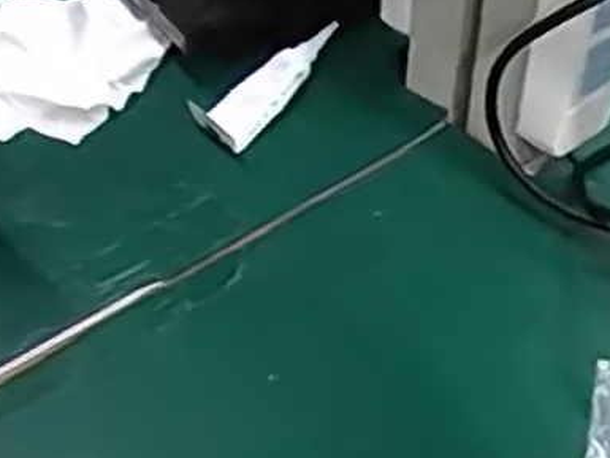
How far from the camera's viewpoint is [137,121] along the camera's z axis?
70.7 cm

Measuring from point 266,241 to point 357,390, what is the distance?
114mm

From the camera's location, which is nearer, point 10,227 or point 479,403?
point 479,403

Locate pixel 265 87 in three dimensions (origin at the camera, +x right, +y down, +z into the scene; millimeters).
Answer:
(-25, -88, 712)

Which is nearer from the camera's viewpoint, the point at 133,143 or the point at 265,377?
the point at 265,377

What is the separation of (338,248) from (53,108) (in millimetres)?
203

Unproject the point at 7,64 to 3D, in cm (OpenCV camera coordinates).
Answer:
(-18.7, -10.4, 72.9)

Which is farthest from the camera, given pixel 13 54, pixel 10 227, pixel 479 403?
pixel 13 54

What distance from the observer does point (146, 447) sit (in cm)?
53.4

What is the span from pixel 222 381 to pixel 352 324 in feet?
0.254

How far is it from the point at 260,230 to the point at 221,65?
0.148 metres

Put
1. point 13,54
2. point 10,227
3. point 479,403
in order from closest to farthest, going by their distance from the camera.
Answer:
point 479,403, point 10,227, point 13,54

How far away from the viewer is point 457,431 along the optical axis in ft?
1.802

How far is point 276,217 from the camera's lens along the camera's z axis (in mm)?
649

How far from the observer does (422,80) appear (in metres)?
0.721

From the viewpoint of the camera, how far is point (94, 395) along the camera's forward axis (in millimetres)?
555

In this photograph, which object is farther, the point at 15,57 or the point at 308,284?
the point at 15,57

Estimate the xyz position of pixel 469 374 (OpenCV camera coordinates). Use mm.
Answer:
(84, 74, 576)

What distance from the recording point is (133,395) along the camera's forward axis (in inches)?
21.87

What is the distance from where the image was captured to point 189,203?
0.648 m

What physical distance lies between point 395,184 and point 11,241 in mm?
220

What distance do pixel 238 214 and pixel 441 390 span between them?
0.158 meters

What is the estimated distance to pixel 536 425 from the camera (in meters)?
0.551
